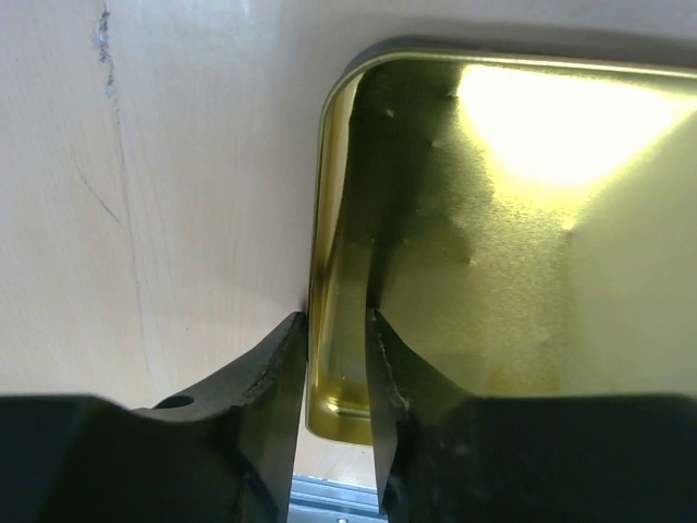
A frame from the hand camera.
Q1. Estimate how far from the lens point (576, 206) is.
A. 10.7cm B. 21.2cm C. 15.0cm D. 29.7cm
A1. A.

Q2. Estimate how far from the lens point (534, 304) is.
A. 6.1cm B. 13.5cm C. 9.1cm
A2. B.

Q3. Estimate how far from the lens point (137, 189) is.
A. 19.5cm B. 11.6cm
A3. B.

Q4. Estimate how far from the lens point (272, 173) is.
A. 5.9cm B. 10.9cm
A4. B.

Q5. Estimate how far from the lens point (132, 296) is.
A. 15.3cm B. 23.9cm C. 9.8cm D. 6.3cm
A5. A.

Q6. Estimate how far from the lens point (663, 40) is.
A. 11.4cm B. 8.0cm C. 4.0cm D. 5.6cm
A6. B.

